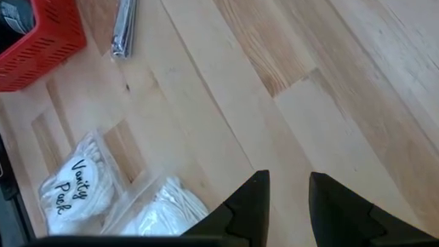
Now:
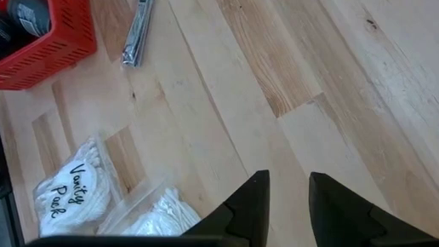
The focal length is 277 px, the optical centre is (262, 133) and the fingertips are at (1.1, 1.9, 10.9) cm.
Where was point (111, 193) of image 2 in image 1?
[114, 186]
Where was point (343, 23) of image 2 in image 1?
out of view
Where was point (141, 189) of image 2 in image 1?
[143, 180]
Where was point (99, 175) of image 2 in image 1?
[101, 169]
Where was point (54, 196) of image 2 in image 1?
[58, 193]
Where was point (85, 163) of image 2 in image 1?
[85, 159]
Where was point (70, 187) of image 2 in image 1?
[73, 183]
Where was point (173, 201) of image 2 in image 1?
[175, 189]
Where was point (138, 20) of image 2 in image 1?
[124, 8]
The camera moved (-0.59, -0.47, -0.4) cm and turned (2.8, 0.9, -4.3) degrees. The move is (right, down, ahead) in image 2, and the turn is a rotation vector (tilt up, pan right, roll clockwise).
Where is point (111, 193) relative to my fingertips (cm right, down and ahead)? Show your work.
Match in image 1: (114, 186)
Lens distortion: small
Without the rotation = (114, 186) rotated by (-2.8, -0.9, 4.3) degrees = (103, 189)
Parallax in x = 103 - 111 = -8 px, too small to triangulate
Depth ≈ 26.3 cm
Right of the camera ≈ -14.5 cm
Down from the camera ≈ 5.8 cm
From the fingertips = (right, down, depth) - fingertips = (-14.5, 5.8, 26.3) - (1.1, 1.9, 10.9) = (-15.6, 3.9, 15.4) cm
Between the fingers? no
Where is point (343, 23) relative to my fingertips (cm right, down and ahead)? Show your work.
Match in image 1: out of view, so can't triangulate
Depth ≈ 22.3 cm
Right of the camera = (x - centre x) * depth / focal length = (343 - 262) * 22.3 / 277 = 6.5 cm
Down from the camera = (y - centre y) * depth / focal length = (23 - 133) * 22.3 / 277 = -8.9 cm
From the fingertips = (right, down, depth) - fingertips = (6.5, -8.9, 22.3) - (1.1, 1.9, 10.9) = (5.4, -10.8, 11.4) cm
Between the fingers? no
